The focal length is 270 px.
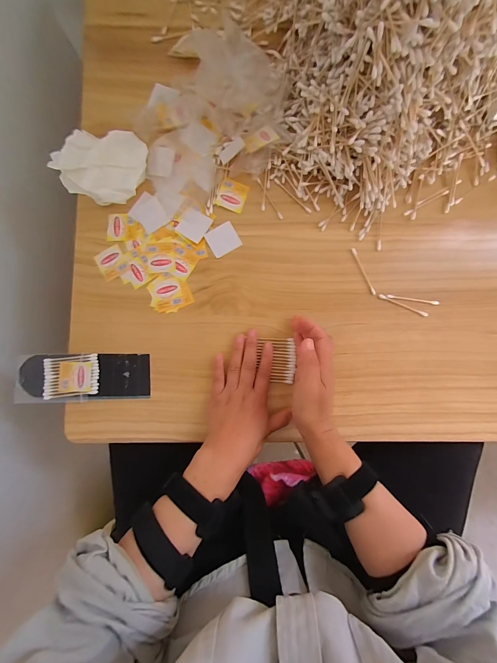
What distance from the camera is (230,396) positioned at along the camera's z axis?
0.340 meters

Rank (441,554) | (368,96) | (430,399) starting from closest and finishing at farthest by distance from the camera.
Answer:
(441,554) → (368,96) → (430,399)

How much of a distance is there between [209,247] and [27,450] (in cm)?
43.4

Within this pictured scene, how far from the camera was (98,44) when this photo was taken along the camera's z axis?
406mm

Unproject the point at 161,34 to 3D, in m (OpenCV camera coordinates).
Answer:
(-0.134, -0.457, 0.413)

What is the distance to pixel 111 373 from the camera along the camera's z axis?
0.369 metres

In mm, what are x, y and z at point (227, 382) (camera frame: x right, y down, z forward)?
(-28, 65, 348)

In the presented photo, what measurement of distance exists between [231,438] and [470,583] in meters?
0.224

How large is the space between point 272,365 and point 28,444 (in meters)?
0.412

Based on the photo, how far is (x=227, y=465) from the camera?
11.42 inches

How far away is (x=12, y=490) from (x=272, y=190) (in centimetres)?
61.2

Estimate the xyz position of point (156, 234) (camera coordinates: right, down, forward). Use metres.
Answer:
(-0.130, -0.138, 0.381)

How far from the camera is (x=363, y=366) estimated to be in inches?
14.40

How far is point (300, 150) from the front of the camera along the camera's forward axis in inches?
14.01

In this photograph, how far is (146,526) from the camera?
258 mm

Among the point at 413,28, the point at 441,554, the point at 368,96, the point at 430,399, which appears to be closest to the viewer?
the point at 441,554

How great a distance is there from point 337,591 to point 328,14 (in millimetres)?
604

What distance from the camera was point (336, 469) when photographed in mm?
277

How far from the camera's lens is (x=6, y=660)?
0.184 m

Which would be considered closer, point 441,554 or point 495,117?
point 441,554

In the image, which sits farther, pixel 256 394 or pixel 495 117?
pixel 495 117

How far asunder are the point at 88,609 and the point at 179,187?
452 millimetres

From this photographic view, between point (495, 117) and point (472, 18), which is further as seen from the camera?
point (495, 117)
